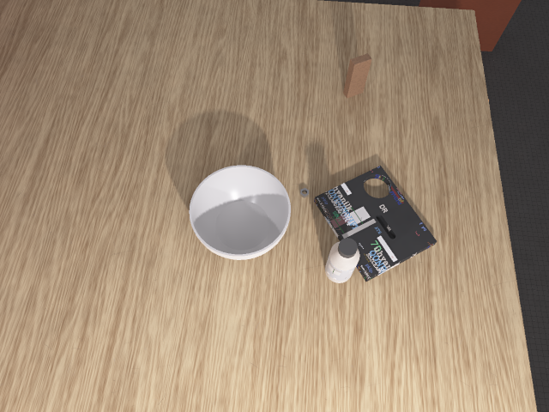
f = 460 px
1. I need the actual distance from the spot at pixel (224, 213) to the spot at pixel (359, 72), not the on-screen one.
Around 404 mm.
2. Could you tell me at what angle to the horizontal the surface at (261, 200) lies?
Around 45 degrees.
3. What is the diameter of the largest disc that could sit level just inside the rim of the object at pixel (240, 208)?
Around 171 mm.
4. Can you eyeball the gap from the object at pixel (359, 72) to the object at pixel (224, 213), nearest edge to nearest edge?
Around 288 mm.
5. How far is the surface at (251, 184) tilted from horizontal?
Around 60 degrees.
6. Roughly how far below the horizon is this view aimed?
Around 64 degrees.
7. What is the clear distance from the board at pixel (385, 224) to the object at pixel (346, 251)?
Around 7 mm.
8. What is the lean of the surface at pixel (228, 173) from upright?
Around 9 degrees.
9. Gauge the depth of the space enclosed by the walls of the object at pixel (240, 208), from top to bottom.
Around 70 mm.
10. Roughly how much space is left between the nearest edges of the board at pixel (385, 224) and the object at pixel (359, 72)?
Around 189 mm.
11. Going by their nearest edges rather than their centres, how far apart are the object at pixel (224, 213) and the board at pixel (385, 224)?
Around 69 mm.
